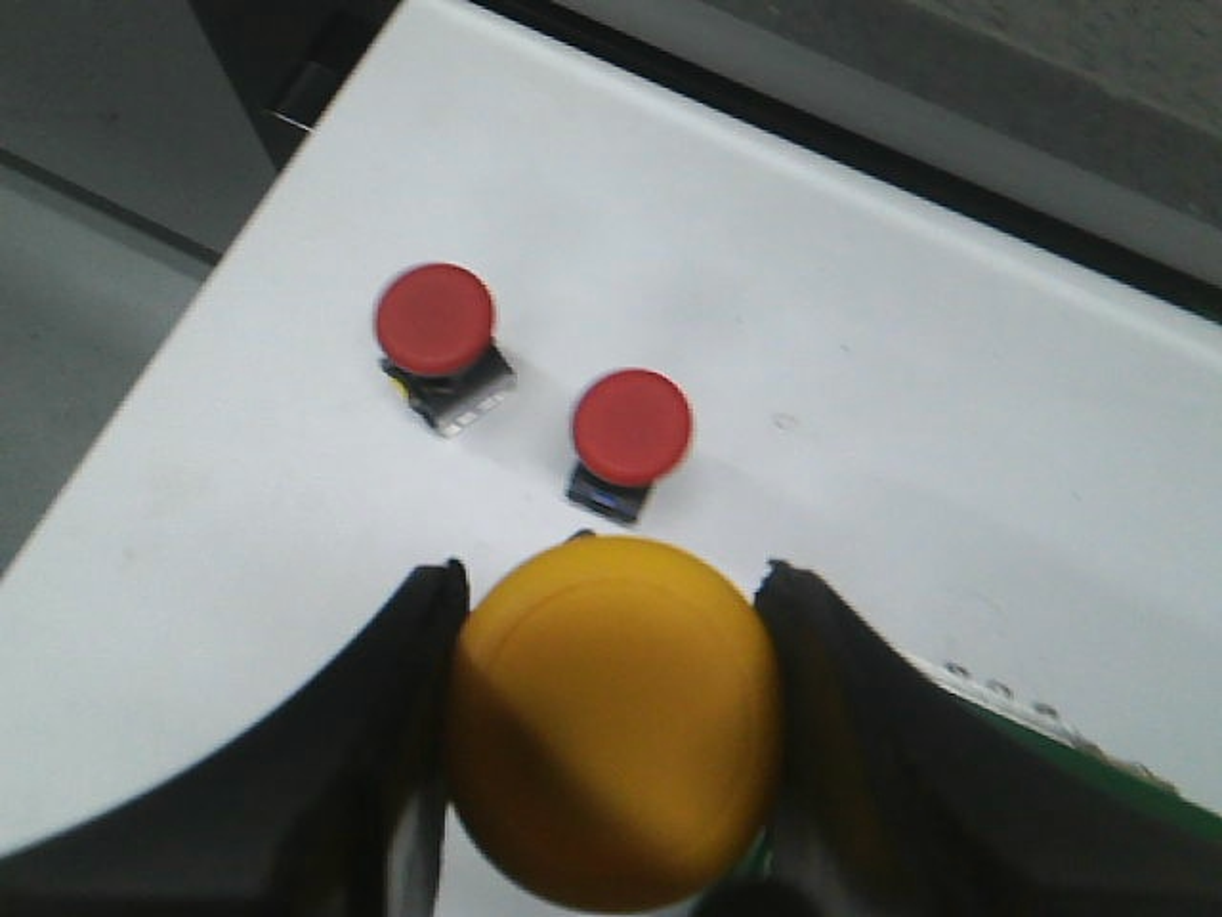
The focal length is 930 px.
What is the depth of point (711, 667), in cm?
10.6
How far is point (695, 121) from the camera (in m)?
0.41
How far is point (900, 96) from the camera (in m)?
0.36
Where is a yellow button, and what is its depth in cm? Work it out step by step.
Location: (613, 721)
Opposite edges: (447, 724), (779, 724)
Span in pixels = 779 - 447 = 332 px
Actual span ≈ 3.8 cm
Depth = focal length × actual span / span in pixels = 930 × 3.8 / 332 = 10.6 cm
